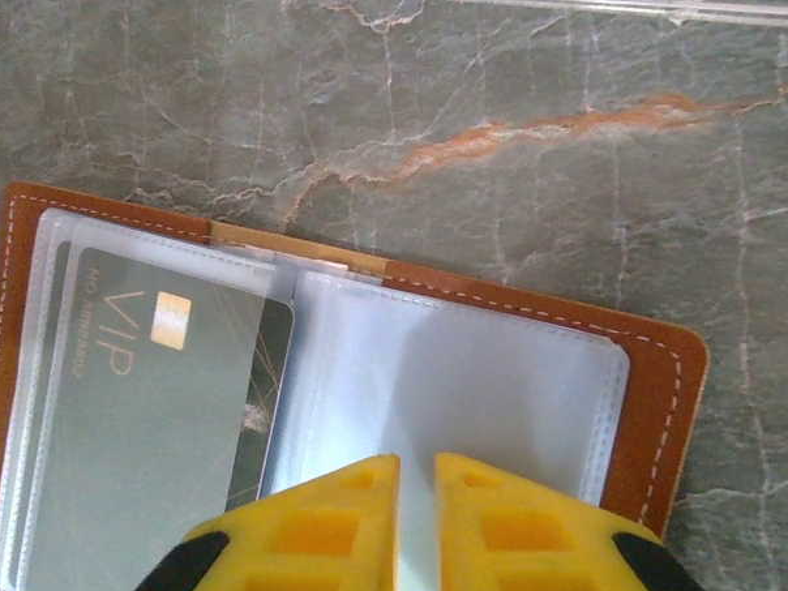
> Left/right offset of the brown wallet with respect to the end effector? (Unit: cm) Roughly is fine.
right by 4 cm
> in my own camera frame should I move up or down so I'm pointing straight at the brown wallet
up
